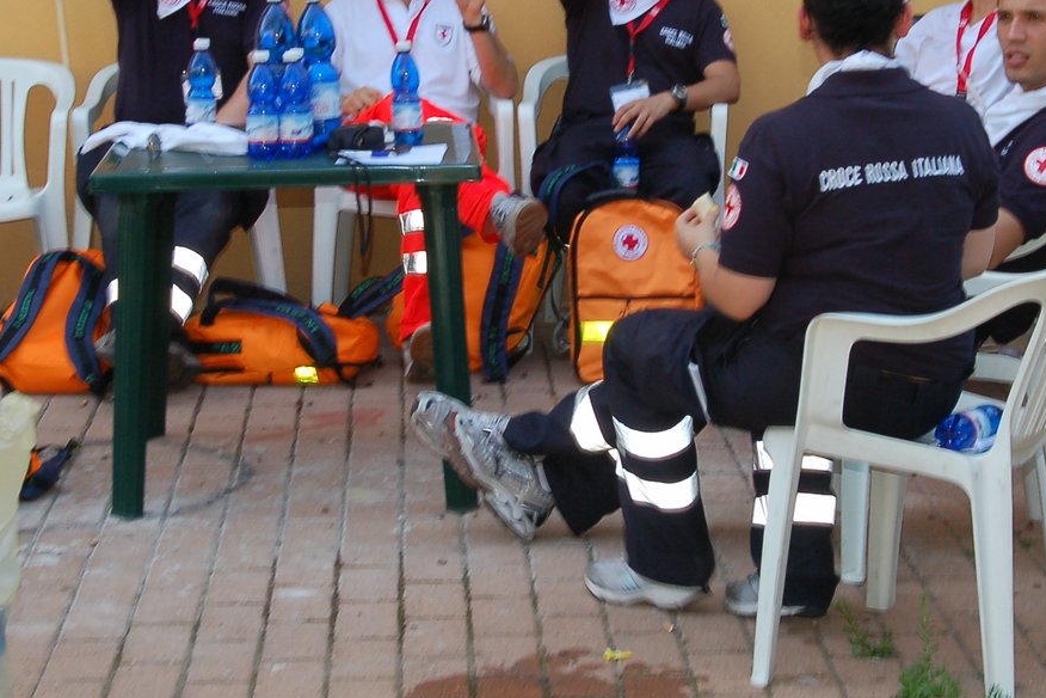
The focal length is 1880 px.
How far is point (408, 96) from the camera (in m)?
5.18
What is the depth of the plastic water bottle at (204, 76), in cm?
561.3
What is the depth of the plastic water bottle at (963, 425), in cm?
388.7
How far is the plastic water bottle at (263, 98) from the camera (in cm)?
489.1
